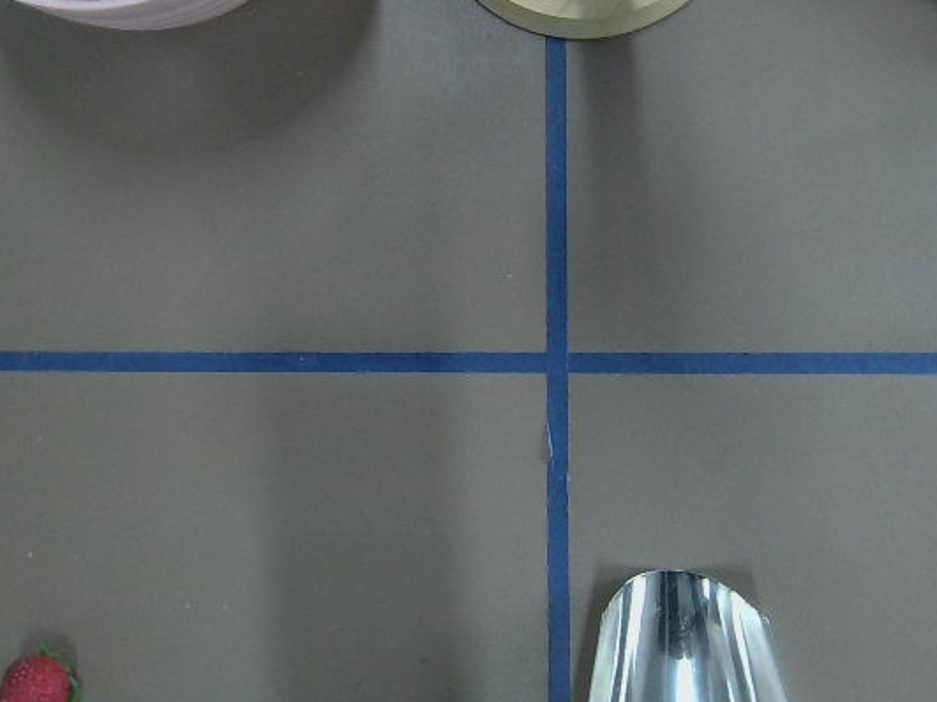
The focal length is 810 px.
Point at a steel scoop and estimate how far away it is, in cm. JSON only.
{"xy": [683, 655], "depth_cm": 35.8}
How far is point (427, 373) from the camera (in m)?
0.39
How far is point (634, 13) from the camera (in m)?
0.39
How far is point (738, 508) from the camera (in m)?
0.37
